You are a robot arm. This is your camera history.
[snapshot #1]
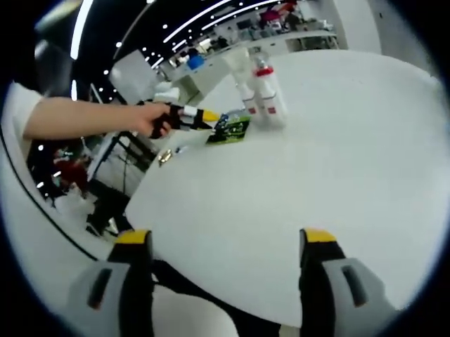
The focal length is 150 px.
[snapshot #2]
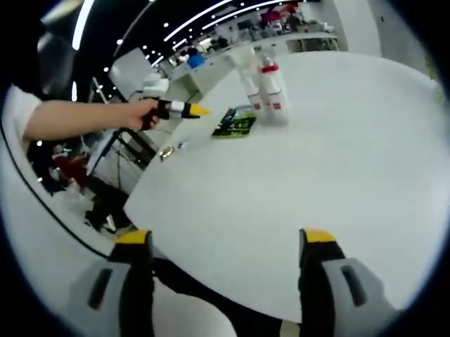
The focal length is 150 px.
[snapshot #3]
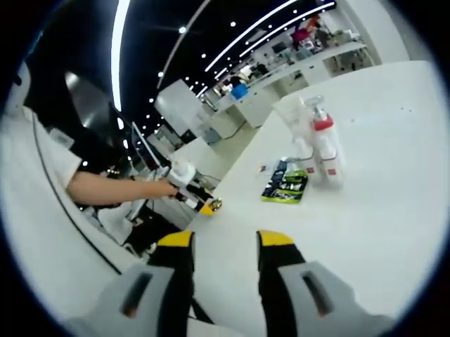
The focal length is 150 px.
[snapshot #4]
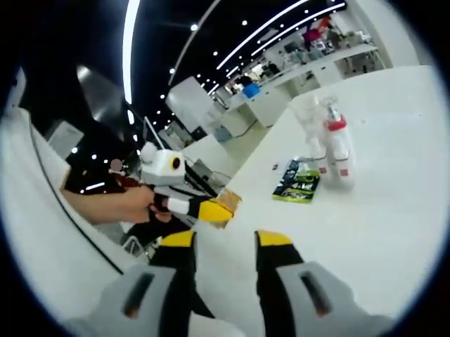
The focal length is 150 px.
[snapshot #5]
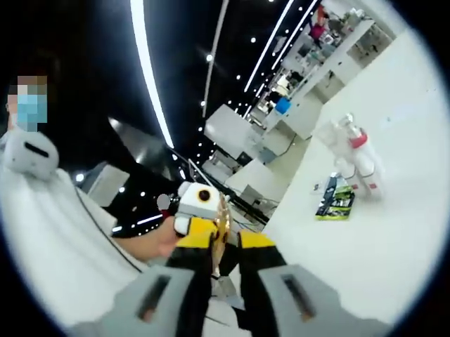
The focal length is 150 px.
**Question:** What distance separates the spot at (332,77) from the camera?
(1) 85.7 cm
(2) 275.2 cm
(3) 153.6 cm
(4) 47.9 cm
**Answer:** 2

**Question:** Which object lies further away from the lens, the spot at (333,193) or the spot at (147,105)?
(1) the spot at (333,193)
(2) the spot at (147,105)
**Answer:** 2

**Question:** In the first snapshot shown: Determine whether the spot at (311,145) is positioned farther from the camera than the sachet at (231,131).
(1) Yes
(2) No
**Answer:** 2

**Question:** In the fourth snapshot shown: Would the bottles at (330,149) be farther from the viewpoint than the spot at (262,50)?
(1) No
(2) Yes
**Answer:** 1

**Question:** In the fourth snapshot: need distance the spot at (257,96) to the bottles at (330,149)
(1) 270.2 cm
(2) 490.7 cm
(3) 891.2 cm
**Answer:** 1

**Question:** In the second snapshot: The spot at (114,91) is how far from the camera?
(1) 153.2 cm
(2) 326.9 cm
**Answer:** 2

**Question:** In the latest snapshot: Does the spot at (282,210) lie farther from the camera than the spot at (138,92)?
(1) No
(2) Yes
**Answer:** 1

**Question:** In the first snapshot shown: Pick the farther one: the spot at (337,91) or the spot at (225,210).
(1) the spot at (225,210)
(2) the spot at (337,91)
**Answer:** 2

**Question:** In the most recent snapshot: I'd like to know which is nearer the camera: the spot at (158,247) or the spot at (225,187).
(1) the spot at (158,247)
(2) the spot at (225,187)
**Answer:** 1

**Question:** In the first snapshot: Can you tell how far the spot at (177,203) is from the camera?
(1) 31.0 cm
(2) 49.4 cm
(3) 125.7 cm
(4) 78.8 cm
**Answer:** 1

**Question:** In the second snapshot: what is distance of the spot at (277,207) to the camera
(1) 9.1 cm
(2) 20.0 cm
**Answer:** 2

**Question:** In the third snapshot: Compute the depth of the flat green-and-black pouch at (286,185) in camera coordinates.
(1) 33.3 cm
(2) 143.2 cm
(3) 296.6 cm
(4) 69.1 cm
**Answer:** 1

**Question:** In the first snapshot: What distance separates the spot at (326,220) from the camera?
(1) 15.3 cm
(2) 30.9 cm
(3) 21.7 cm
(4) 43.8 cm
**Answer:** 1

